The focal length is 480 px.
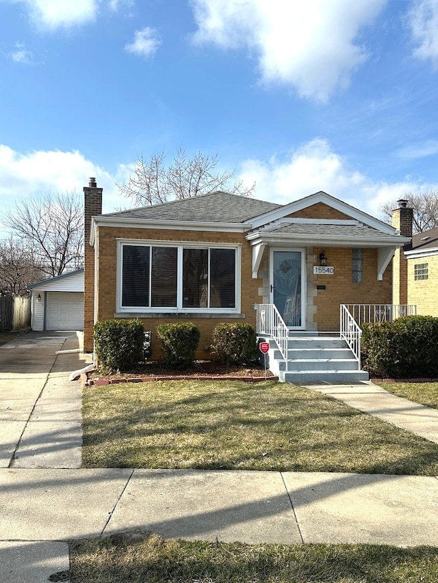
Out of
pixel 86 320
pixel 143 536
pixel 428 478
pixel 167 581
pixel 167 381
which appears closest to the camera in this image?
pixel 167 581

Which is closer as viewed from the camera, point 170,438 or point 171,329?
point 170,438

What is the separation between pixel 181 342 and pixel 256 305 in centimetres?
245

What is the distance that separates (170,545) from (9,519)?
51.1 inches

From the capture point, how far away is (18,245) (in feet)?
131

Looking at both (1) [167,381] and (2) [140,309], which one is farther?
(2) [140,309]

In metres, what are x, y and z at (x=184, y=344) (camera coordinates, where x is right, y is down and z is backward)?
(-0.75, 1.15, -10.44)

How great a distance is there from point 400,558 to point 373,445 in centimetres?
243

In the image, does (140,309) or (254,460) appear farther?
(140,309)

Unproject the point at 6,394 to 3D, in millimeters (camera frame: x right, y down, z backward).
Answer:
(-3865, 1867, -8781)

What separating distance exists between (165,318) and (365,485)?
7797 mm

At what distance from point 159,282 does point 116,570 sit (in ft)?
29.5

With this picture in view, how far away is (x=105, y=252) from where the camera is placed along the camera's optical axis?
11336 millimetres

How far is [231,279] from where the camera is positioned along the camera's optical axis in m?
12.0

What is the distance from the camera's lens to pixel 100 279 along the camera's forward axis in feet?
37.0

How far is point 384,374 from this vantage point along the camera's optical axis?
1030cm

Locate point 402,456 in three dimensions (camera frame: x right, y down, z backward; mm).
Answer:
(1908, 1719, -5012)

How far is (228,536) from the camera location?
10.9 ft

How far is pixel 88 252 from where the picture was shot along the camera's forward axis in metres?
15.8

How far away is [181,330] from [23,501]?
6.57 metres

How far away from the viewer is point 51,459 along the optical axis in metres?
5.05

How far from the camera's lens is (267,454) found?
16.8 ft

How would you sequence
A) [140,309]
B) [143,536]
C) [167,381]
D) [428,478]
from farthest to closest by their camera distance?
[140,309]
[167,381]
[428,478]
[143,536]
